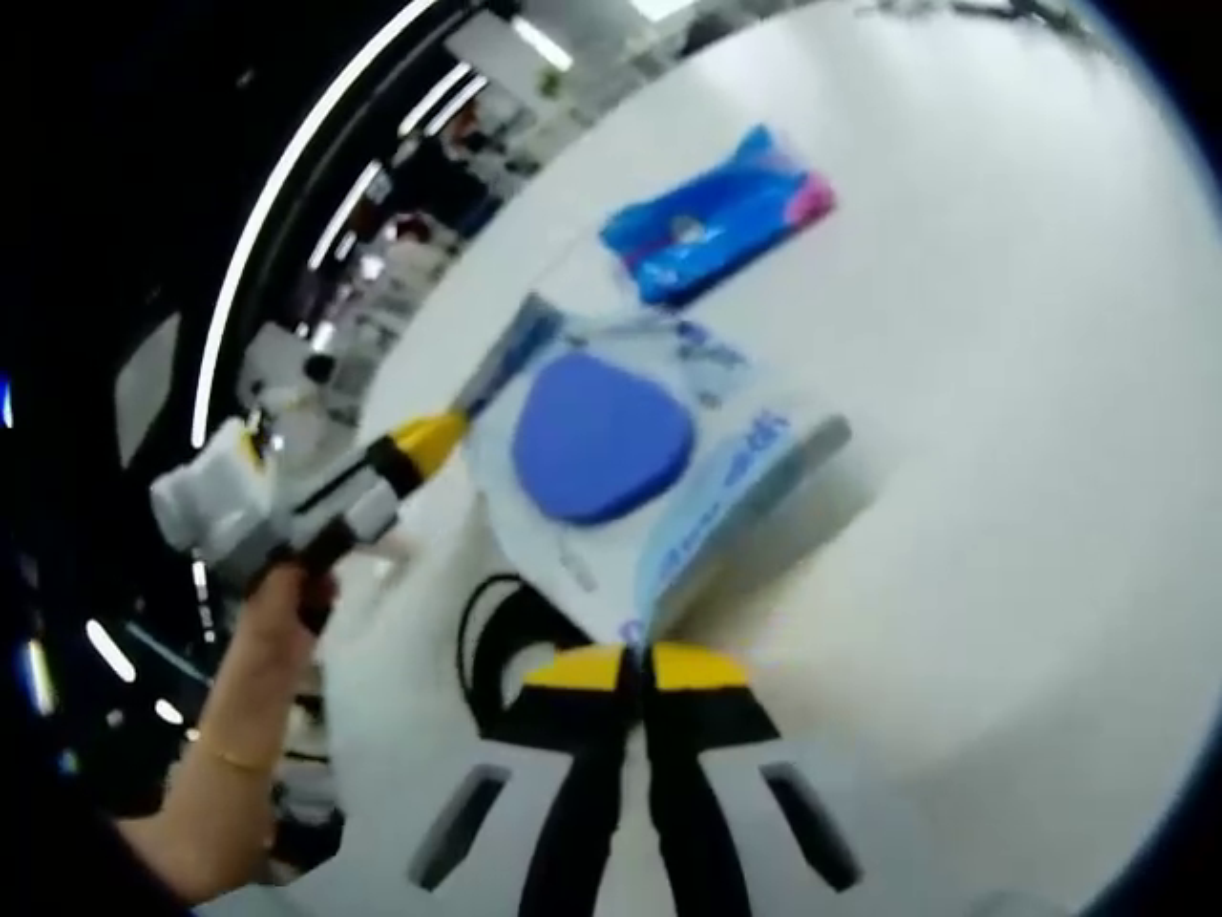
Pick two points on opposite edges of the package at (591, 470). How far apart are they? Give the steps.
Real span ≈ 13.0 cm
Edges: (509, 556), (719, 339)
Apparent span = √((719 − 509)² + (556 − 339)²) = 302 px
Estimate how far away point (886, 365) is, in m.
0.126
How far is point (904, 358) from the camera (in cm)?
12.2
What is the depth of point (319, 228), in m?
2.992
